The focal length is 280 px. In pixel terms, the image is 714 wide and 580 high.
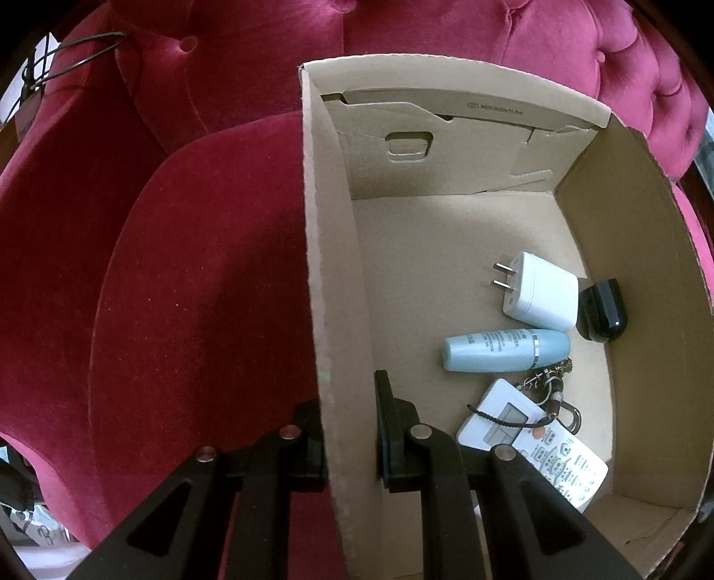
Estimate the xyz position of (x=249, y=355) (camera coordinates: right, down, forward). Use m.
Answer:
(-0.068, 0.033, 0.170)

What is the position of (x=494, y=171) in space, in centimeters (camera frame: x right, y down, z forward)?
(11.0, -10.4, 17.1)

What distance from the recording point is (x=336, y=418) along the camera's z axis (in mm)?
54

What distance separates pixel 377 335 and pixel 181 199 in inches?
9.68

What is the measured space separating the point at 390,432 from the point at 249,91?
36.9 cm

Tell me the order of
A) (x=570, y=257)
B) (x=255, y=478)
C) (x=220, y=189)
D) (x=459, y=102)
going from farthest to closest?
(x=220, y=189)
(x=570, y=257)
(x=459, y=102)
(x=255, y=478)

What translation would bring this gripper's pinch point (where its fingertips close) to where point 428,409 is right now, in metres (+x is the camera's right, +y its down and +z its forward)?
(0.047, 0.029, 0.024)

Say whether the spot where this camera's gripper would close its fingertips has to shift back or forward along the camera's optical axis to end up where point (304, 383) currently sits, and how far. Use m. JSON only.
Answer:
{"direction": "forward", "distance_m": 0.032}

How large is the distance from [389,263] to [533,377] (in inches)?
5.00

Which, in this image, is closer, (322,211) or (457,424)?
(322,211)

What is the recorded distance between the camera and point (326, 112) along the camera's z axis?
4.24 inches

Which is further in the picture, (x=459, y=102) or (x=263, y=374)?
(x=263, y=374)

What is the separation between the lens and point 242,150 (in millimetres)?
251

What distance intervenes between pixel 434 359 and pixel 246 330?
125 millimetres

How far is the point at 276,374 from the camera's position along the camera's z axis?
0.165 metres

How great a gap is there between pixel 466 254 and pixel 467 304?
0.038 metres

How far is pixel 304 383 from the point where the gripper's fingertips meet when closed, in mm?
45

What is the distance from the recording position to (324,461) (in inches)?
2.69

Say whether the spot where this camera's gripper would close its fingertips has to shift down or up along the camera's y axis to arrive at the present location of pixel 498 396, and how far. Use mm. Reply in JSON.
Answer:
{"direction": "down", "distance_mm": 19}

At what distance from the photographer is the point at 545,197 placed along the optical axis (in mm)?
194

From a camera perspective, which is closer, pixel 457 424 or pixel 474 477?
pixel 474 477

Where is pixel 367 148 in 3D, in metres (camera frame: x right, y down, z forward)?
(0.010, -0.100, 0.152)

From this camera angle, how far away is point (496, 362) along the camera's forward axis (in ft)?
0.456

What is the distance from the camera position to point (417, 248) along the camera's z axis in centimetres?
18.5

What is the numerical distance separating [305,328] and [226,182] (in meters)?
0.178

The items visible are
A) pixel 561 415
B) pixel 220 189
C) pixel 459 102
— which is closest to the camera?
pixel 459 102

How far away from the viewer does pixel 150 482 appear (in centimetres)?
13.9
